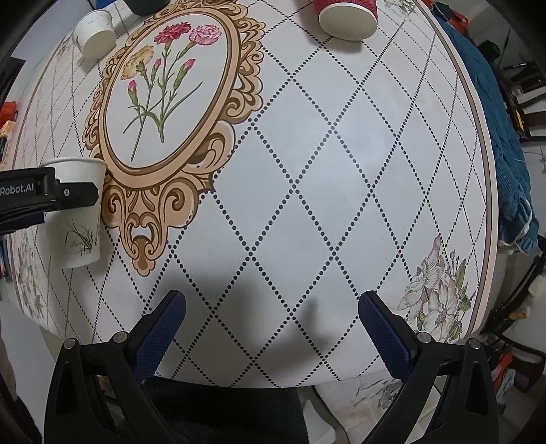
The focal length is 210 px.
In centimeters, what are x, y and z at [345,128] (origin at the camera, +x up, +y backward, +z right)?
(8.9, -15.9, 6.5)

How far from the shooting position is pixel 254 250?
0.541ft

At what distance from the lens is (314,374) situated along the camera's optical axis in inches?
6.85

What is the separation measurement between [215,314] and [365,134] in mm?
206

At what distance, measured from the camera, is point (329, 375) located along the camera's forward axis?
174 mm

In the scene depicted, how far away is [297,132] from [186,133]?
94 mm

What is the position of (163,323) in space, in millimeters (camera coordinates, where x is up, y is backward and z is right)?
(-43, -83, -51)

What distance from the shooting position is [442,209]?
0.166m

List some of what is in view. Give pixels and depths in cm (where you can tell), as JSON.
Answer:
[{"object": "blue cloth", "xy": [494, 136]}, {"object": "round table", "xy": [341, 170], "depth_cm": 16.2}, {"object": "dark cup", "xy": [147, 4]}, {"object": "red ribbed cup", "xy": [346, 17]}]

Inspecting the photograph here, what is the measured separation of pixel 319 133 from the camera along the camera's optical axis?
6.26 inches

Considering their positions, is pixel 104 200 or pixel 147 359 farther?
pixel 104 200

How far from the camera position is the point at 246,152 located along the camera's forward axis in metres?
0.159

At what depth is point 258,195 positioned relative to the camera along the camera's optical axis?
6.38 inches

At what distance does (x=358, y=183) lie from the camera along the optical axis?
0.163 m

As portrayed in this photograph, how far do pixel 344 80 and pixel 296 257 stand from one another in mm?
173

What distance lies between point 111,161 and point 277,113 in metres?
0.167

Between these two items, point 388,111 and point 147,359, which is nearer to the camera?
point 147,359

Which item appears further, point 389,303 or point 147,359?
point 389,303
